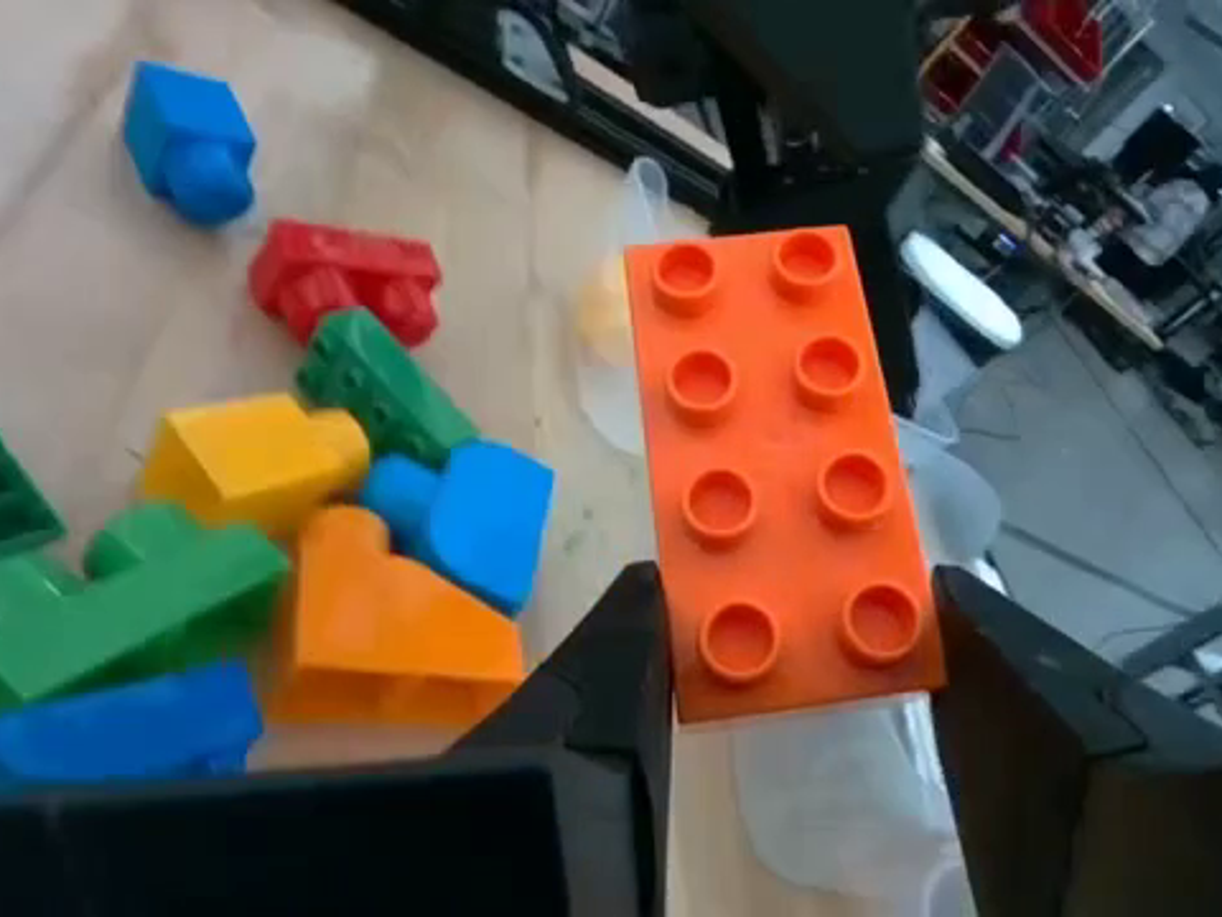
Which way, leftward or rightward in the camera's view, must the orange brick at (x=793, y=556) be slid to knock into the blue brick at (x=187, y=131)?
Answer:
leftward
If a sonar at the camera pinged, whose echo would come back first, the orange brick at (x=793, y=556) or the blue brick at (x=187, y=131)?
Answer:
the orange brick
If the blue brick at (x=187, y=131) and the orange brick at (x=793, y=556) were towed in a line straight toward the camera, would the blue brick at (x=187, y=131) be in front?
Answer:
no
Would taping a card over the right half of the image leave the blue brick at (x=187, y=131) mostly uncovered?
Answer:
yes
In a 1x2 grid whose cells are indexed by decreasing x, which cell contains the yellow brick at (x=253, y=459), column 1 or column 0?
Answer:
column 1
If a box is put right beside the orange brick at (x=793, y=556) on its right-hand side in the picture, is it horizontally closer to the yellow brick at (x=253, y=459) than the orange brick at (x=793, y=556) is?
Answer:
no
